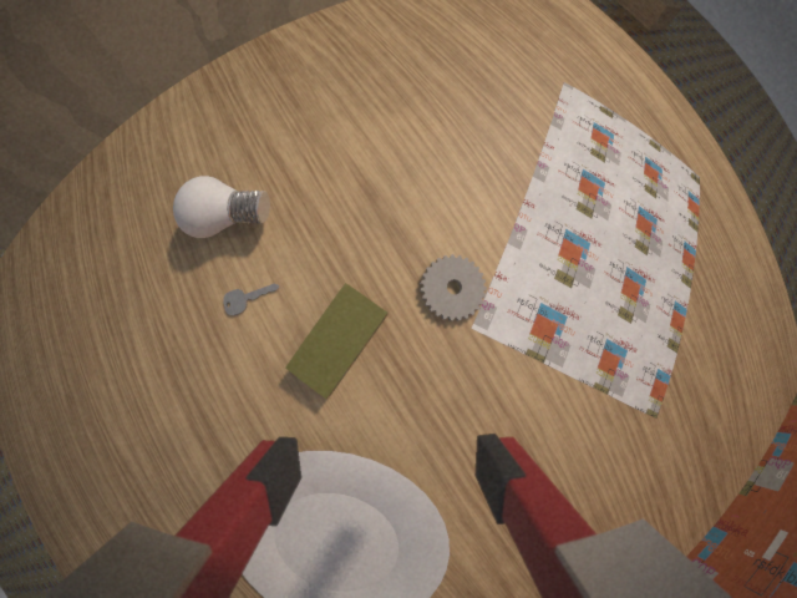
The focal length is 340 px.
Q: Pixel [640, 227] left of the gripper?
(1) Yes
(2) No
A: 2
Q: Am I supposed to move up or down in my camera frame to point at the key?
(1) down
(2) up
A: 2
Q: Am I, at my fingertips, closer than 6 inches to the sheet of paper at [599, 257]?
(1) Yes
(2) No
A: 2
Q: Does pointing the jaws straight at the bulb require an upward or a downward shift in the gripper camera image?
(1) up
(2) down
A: 1
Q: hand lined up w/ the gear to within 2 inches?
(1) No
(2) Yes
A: 1
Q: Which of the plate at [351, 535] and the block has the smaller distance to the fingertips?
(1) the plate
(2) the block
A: 2
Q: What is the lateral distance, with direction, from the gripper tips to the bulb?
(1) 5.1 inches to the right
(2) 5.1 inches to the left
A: 2
